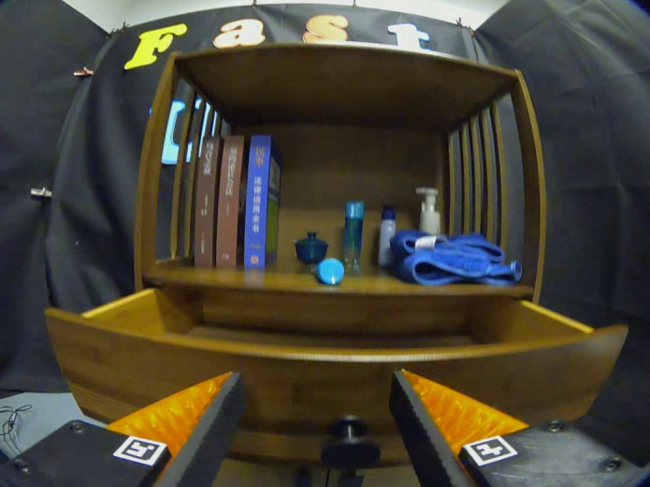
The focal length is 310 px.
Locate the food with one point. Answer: not in frame
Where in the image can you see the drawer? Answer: 325,365
